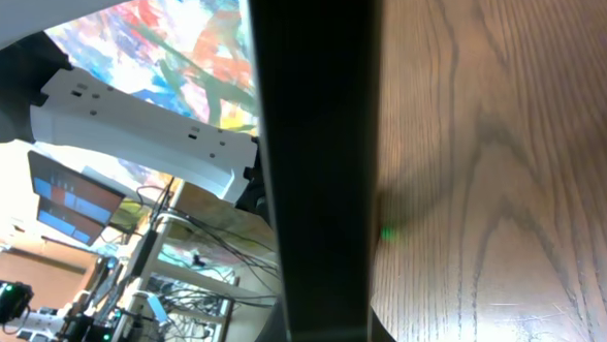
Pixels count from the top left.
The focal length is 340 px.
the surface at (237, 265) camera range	2.303m
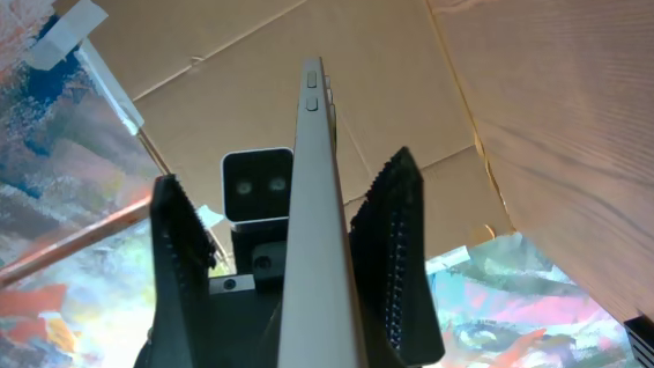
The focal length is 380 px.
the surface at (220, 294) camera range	0.173m
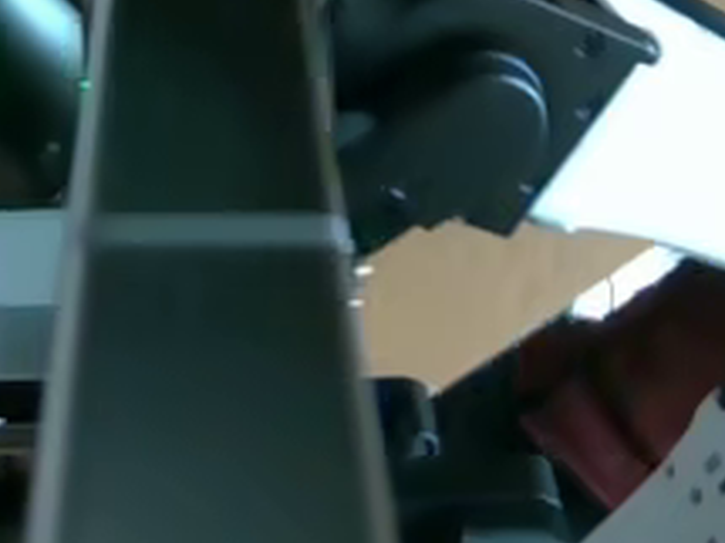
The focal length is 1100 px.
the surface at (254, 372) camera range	0.058m
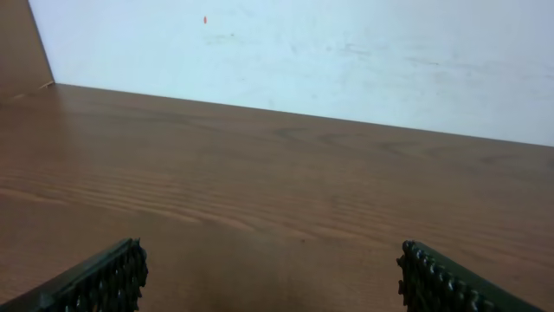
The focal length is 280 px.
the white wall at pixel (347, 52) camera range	0.539m
